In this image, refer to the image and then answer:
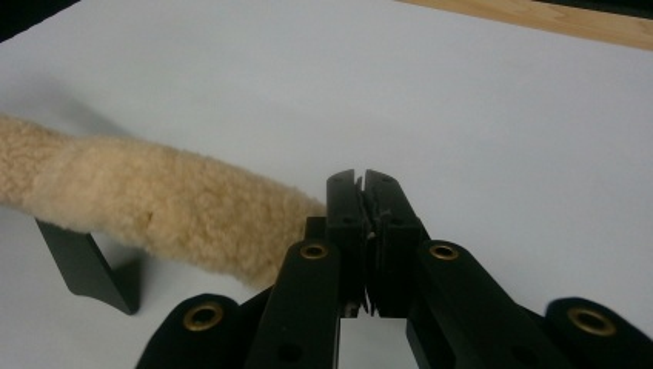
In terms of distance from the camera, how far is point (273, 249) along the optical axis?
0.099 metres

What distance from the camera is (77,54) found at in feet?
1.238

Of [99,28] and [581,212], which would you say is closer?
[581,212]

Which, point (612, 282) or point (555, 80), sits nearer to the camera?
point (612, 282)

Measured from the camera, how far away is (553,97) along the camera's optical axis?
0.857 ft

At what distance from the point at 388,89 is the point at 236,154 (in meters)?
0.139

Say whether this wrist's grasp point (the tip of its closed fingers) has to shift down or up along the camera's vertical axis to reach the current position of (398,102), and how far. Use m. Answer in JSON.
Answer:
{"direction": "up", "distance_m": 0.074}

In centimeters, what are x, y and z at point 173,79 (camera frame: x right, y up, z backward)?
(-15.1, 10.4, -33.0)

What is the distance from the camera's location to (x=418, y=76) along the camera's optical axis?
293mm

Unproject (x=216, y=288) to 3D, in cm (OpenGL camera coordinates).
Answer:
(-6.5, -6.2, -20.0)

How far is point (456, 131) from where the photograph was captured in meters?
0.252

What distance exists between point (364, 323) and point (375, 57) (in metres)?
0.238

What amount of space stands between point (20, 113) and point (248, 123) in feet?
0.779

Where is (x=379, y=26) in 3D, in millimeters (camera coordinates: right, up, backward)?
(55, 162, -343)

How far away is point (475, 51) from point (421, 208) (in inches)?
7.06

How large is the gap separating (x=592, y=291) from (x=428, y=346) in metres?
0.167

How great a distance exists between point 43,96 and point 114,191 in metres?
0.301

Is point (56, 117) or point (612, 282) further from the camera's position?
point (56, 117)

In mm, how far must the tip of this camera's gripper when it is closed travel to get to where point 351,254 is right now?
37

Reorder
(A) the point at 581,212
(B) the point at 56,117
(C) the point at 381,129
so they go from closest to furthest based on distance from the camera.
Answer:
1. (A) the point at 581,212
2. (C) the point at 381,129
3. (B) the point at 56,117

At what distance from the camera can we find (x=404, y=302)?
78 mm

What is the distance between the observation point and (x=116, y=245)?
0.738 feet

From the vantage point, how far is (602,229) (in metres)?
0.196

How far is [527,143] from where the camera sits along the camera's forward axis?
238mm

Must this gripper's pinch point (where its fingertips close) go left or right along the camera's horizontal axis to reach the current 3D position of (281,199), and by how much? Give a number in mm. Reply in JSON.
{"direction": "left", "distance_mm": 23}

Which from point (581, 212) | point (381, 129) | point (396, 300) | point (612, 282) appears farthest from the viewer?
point (381, 129)

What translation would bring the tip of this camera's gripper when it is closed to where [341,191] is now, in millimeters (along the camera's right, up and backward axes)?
(-5, 5, 20)
